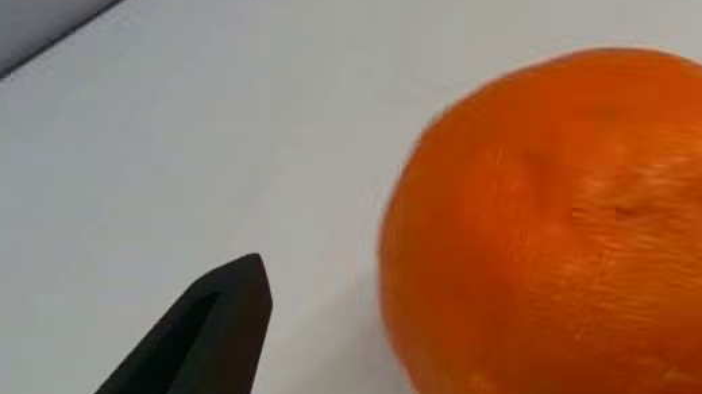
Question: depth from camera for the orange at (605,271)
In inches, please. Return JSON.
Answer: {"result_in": 5}

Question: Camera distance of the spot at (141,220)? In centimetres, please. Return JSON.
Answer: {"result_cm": 21}

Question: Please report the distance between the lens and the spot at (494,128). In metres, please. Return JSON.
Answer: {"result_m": 0.13}

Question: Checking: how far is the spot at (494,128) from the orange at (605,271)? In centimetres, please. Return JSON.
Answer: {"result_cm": 3}

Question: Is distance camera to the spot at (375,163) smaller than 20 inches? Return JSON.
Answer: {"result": true}

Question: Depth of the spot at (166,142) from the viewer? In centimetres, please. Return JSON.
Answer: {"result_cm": 22}

